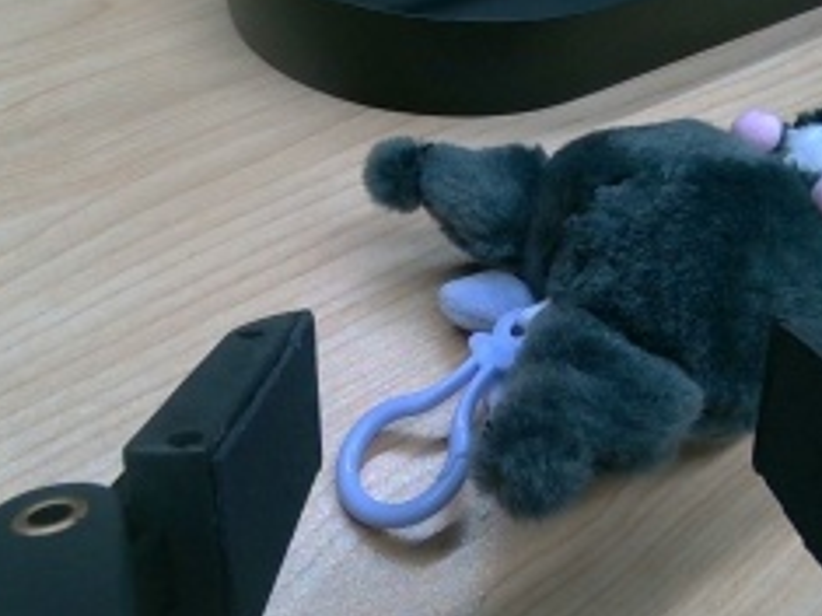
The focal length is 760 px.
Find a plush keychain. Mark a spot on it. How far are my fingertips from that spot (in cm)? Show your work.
Where the fingertips would meet: at (534, 373), depth ≈ 11.4 cm
Plush keychain: at (676, 232), depth ≈ 13.0 cm
Forward = object depth - fingertip depth = 13.0 - 11.4 = 1.6 cm
Right of the fingertips ≈ 2.6 cm
Down from the fingertips ≈ -2.3 cm
Distance = sqrt(forward^2 + right^2 + down^2) = sqrt(1.6^2 + 2.6^2 + (-2.3)^2) = 3.8 cm
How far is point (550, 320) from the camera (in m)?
0.135
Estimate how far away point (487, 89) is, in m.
0.221
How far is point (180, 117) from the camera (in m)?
0.217
